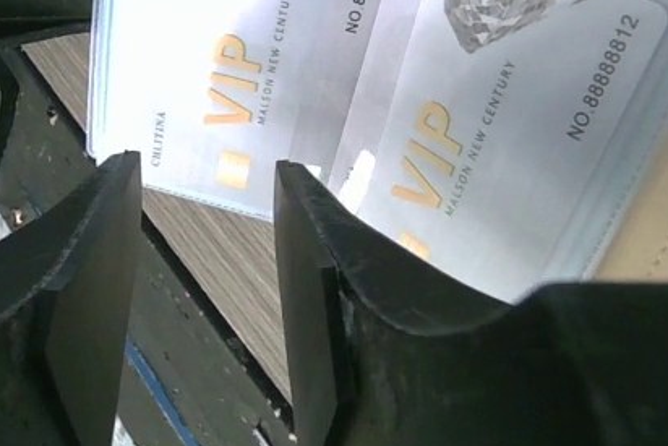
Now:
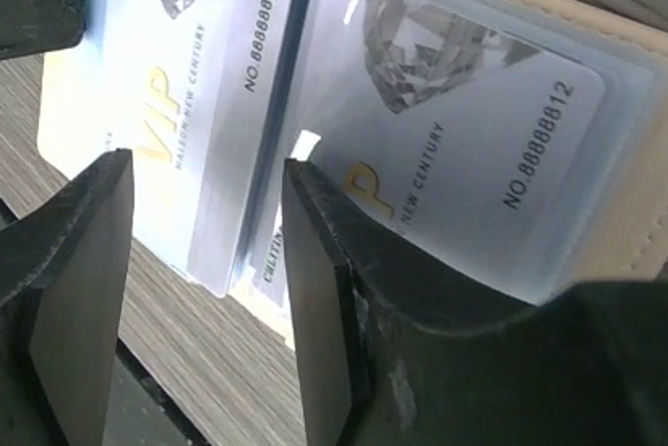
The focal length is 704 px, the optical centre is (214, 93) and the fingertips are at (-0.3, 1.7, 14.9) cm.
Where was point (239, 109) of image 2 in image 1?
[332, 56]
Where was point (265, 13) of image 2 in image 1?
out of view
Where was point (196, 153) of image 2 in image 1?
[283, 105]
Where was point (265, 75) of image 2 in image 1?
[367, 17]
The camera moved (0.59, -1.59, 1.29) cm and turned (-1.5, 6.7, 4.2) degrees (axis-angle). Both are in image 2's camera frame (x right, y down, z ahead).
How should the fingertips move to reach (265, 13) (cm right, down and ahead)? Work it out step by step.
Match in image 1: out of view, so can't triangulate
Depth by eye ≈ 14.4 cm
Right of the camera = (x − centre x) × depth ÷ focal length = (265 − 214) × 14.4 ÷ 704 = 1.0 cm
Down from the camera = (y − centre y) × depth ÷ focal length = (13 − 93) × 14.4 ÷ 704 = -1.6 cm
Offset = (right, down, depth) − fingertips = (1.0, -1.6, 14.4) − (-0.3, 1.7, 14.9) = (1.3, -3.3, -0.5) cm
Would closing now pinch that exact spot? no
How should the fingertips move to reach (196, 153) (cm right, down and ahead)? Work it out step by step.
Match in image 1: (283, 105)
Lens distortion: small
Without the rotation = (283, 105) rotated by (1.5, -6.7, -4.2) degrees = (201, 84)
Disparity in y = 84 − 153 = -69 px
Pixels from centre = 84 − 93 = -9 px
Depth = (focal length × move down − pixels from centre × move ahead) ÷ disparity = (704 × (-1.59) − (-9) × 1.29) ÷ (-69) = (-1119.36 − (-11.61)) ÷ (-69) = -1107.75 ÷ (-69) = 16.1 cm
Right of the camera = (x − centre x) × depth ÷ focal length = (196 − 214) × 16.1 ÷ 704 = -0.4 cm
Down from the camera = (y − centre y) × depth ÷ focal length = (153 − 93) × 16.1 ÷ 704 = 1.4 cm
Offset = (right, down, depth) − fingertips = (-0.4, 1.4, 16.1) − (-0.3, 1.7, 14.9) = (-0.1, -0.3, 1.2) cm
Would closing now pinch that exact spot? maybe
